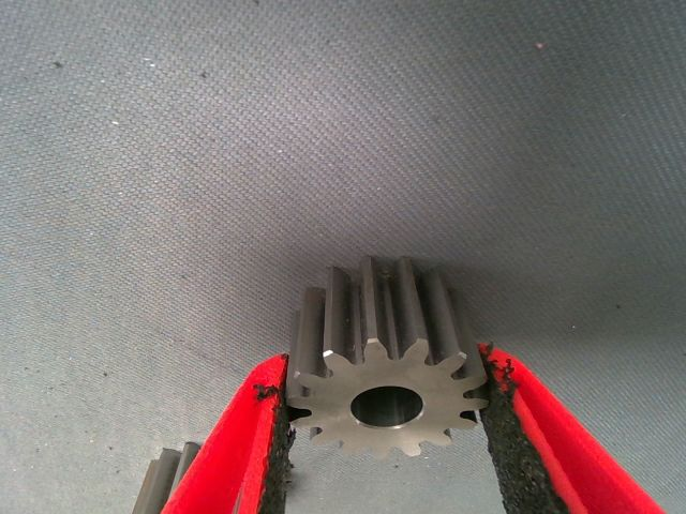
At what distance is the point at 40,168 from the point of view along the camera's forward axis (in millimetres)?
80

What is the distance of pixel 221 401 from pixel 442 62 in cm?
11.1

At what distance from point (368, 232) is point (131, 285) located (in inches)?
2.28

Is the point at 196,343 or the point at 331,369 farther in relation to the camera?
the point at 196,343

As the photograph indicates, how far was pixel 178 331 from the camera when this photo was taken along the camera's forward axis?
0.11m

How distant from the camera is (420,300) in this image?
91mm

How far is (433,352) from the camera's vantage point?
0.257 feet

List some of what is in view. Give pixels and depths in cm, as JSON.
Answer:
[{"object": "smaller gear", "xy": [388, 363], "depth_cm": 7.5}]

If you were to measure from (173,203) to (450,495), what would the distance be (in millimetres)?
156

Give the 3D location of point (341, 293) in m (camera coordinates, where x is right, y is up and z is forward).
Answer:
(-0.002, -0.009, 0.088)

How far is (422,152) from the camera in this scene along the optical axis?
0.08 meters

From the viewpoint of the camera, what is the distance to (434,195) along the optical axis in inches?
3.36

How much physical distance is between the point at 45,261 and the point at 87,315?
0.057 ft

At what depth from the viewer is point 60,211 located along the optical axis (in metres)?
0.09

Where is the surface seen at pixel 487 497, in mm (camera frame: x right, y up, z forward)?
(56, -101, 167)

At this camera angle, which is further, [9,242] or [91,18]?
[9,242]

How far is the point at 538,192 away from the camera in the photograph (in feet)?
0.28

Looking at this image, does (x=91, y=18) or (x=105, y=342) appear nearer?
(x=91, y=18)
